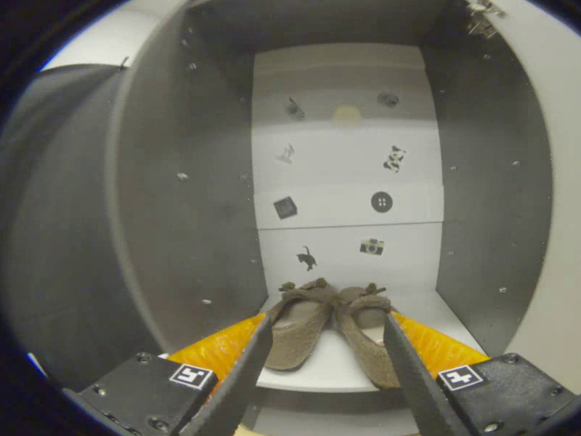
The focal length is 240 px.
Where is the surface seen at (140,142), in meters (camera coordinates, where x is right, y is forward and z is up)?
(-0.147, 0.185, 0.085)

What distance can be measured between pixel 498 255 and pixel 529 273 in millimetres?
64

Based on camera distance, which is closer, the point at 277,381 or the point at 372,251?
the point at 277,381

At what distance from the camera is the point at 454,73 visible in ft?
0.742

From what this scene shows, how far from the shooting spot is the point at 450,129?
29.9cm

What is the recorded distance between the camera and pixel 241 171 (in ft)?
1.293

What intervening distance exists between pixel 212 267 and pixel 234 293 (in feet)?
0.242

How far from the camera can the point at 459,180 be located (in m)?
0.297

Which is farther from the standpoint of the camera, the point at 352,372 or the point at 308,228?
the point at 308,228

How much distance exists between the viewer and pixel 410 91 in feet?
1.163

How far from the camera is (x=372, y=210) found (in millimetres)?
403

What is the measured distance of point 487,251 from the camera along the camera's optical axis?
220 mm

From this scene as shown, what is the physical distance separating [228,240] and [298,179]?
7.07 inches

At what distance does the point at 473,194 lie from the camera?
0.847ft

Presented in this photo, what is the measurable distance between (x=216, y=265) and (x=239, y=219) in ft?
0.353

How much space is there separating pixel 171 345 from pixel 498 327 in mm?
364

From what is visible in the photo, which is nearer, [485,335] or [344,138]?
[485,335]

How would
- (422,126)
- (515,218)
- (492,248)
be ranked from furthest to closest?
(422,126)
(492,248)
(515,218)

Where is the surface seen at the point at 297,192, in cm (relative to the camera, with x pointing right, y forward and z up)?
(1.2, 43.0, 5.2)

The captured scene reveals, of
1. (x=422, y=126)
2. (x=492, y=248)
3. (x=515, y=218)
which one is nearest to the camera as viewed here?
(x=515, y=218)

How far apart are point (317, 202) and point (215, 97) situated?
0.270 metres

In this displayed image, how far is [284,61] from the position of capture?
0.400m

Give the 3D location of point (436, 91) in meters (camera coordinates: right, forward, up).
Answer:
(0.253, 0.319, 0.277)
